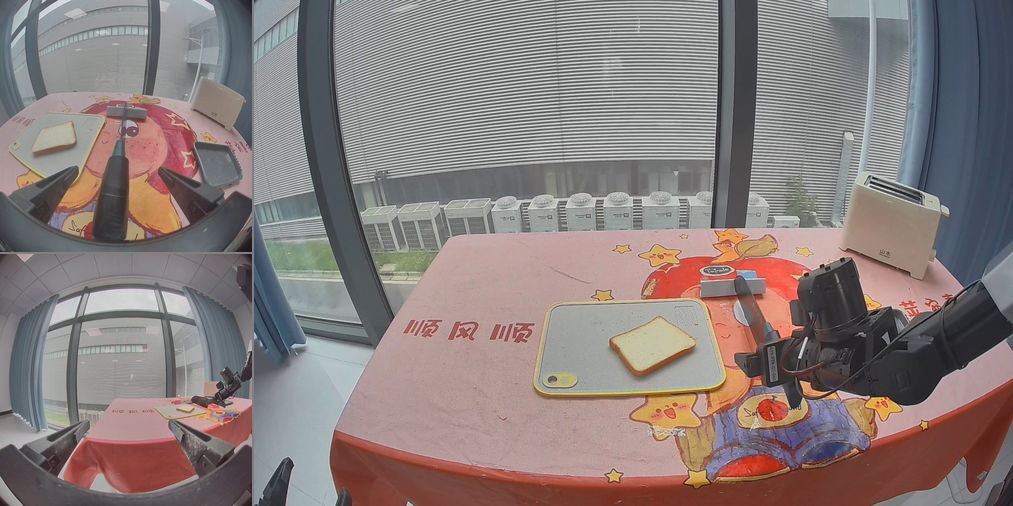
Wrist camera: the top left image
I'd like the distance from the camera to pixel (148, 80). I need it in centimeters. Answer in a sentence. The estimated depth of pixel (148, 80) from the camera is 61.4 centimeters.
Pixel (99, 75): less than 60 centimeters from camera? no
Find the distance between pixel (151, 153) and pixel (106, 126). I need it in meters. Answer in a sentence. Pixel (106, 126) lies at a distance from pixel (151, 153) of about 0.122 meters.
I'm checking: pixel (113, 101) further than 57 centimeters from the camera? no
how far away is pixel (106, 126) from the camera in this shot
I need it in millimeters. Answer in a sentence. Looking through the camera, pixel (106, 126) is about 209 millimeters away.
